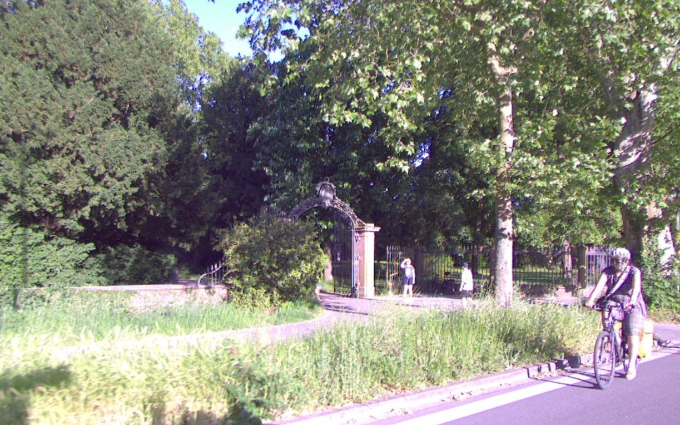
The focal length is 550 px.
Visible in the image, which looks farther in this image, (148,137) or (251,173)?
(251,173)

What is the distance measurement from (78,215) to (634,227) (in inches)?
785

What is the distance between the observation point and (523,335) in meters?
8.99

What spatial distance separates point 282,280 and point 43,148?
12.6m

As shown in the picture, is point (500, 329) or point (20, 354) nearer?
point (20, 354)

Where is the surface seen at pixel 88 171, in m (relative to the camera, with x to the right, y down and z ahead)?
(-9.65, -1.56, 20.27)

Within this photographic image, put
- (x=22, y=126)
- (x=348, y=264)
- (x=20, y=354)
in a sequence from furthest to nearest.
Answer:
(x=348, y=264), (x=22, y=126), (x=20, y=354)

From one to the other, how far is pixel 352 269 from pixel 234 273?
722cm

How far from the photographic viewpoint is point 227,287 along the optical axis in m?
19.9

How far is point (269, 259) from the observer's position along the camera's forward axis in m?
18.7

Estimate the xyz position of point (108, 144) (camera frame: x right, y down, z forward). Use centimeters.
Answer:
(-841, -238, 1939)

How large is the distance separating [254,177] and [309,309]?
26135 mm

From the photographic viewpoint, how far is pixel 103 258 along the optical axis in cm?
2478

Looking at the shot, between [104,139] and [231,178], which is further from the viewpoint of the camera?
[231,178]

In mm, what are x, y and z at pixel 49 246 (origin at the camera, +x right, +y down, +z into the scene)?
(-12741, 1374, 22751)

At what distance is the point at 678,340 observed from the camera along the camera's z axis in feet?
40.5

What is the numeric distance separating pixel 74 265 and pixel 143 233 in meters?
3.54

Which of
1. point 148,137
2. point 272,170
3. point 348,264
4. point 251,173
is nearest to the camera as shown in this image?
point 148,137

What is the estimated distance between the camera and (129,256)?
964 inches

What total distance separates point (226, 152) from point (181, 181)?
17.6m

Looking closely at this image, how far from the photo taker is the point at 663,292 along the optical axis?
55.0 ft

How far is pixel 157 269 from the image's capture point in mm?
25359

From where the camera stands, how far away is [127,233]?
2761 cm
